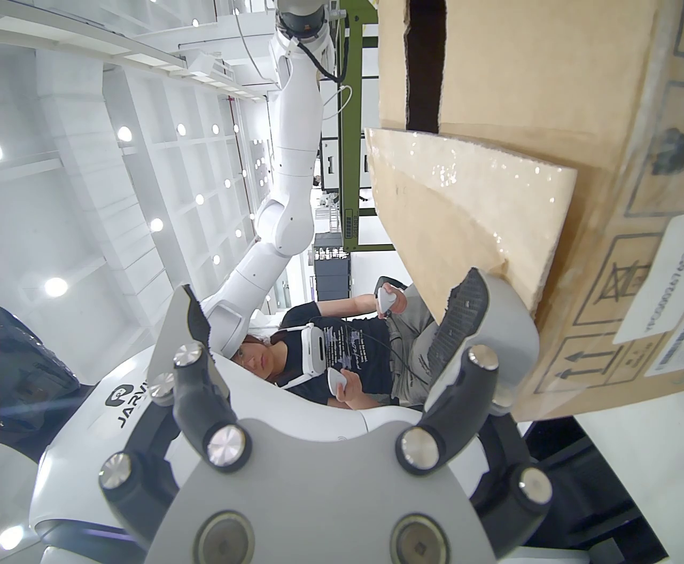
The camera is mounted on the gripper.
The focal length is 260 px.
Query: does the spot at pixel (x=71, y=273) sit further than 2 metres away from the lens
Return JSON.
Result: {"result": true}
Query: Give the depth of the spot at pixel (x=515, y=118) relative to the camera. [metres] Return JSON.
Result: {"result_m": 0.08}
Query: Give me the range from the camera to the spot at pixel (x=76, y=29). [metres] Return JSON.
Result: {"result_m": 2.77}
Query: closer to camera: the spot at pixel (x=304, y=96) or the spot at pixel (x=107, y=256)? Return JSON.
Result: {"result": "spot at pixel (x=304, y=96)"}
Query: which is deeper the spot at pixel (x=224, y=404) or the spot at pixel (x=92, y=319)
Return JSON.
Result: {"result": "spot at pixel (x=92, y=319)"}
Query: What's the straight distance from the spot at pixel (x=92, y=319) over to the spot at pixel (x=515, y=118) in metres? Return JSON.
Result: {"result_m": 5.43}
